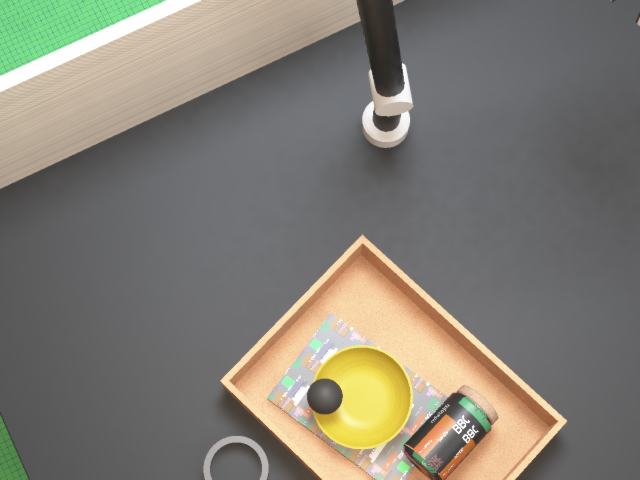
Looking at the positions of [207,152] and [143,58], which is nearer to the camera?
[143,58]

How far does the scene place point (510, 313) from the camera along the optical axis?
1.929 m

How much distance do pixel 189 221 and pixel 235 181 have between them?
0.095 metres

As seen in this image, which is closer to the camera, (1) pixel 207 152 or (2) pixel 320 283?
(2) pixel 320 283

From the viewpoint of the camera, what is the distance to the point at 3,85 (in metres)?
1.683

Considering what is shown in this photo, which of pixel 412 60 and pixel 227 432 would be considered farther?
pixel 412 60

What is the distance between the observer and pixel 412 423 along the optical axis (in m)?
1.872

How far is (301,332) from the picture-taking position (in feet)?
6.293

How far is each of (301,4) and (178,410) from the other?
630 mm

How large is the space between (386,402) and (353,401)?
0.049 metres

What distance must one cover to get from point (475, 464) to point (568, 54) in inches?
26.42

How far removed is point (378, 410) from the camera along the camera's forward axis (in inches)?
73.41

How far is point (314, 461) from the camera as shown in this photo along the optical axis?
187.0 cm

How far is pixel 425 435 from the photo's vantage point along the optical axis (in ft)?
5.913

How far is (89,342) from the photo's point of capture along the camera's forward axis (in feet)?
6.290

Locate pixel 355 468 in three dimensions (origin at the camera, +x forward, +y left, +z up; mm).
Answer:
(1867, -52, -336)

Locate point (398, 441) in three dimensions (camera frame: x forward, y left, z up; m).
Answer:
(1.865, -0.115, -0.296)
